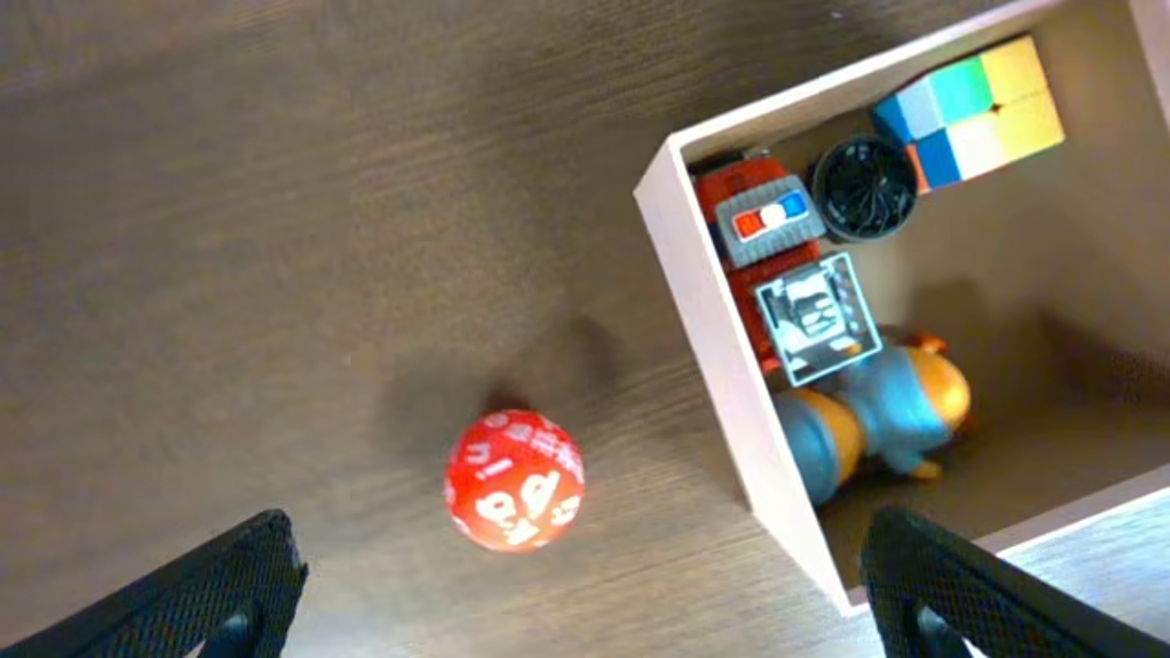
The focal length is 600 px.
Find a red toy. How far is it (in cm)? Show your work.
Location: (514, 490)
Edge pixels: (513, 410), (513, 551)
Span in the image = 551 - 410 = 141 px
Real span ≈ 6.1 cm
Depth = focal length × real span / span in the image = 600 × 6.1 / 141 = 26.0 cm
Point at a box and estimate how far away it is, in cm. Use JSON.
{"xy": [1021, 265], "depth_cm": 31.6}
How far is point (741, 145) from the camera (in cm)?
27.4
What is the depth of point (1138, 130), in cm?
23.4
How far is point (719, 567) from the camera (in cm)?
32.2
